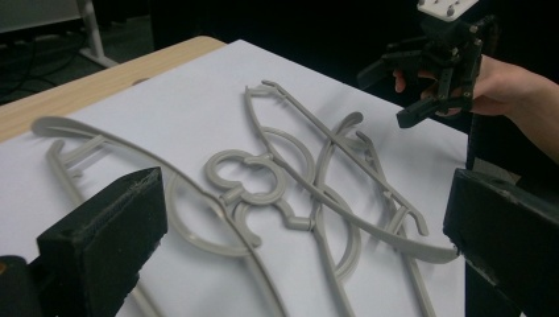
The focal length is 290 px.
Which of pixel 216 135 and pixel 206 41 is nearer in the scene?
pixel 216 135

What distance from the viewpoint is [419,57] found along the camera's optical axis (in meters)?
0.353

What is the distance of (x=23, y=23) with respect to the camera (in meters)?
1.614

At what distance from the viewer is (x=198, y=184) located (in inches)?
12.84

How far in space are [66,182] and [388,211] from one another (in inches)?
14.07

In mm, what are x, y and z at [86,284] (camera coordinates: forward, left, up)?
(56, 38, -25)

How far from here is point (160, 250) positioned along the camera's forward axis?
263 millimetres

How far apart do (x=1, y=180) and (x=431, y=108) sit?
0.448m

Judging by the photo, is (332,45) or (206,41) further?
(332,45)

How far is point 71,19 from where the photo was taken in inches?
70.43

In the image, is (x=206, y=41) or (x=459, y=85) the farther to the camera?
(x=206, y=41)

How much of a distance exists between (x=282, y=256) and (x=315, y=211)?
66mm

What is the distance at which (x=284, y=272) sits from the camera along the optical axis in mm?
272

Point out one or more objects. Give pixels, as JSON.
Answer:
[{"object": "hanger hooks", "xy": [247, 178]}]

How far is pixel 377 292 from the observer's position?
27.5cm

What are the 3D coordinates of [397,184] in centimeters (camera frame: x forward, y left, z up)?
(39.3, -16.2, -3.5)

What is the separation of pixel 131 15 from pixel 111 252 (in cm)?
263.8

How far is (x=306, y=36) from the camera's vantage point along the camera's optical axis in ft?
3.041
